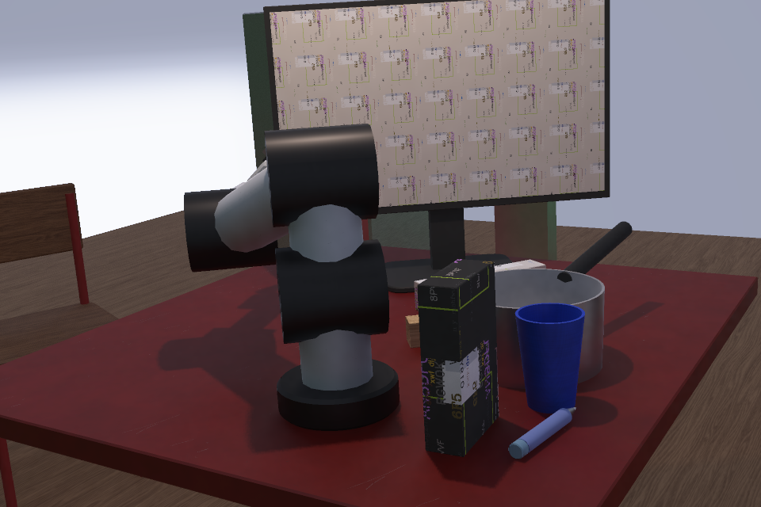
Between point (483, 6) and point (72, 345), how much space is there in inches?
31.03

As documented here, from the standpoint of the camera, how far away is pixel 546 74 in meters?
1.446

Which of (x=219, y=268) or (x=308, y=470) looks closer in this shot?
(x=308, y=470)

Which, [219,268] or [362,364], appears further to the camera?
[219,268]

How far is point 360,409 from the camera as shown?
37.29 inches

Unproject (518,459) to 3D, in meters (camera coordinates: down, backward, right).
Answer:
(0.194, -0.864, 0.130)

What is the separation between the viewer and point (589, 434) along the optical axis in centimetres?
90.9

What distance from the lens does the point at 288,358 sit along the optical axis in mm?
1172

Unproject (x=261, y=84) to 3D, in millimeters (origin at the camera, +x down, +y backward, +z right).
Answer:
(-550, -2982, -385)

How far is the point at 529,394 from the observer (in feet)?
3.184

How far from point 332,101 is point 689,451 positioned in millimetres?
1810

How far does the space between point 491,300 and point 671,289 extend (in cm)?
55.1

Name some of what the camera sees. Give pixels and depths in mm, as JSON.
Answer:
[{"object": "cup", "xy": [550, 353], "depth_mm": 938}, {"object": "monitor", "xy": [453, 102], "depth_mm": 1445}]

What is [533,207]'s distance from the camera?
8.907 ft

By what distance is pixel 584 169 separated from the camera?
1.487m

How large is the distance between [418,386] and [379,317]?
146 millimetres

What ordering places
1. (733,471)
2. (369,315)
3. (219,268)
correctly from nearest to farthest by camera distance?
(369,315), (219,268), (733,471)

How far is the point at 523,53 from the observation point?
1.436m
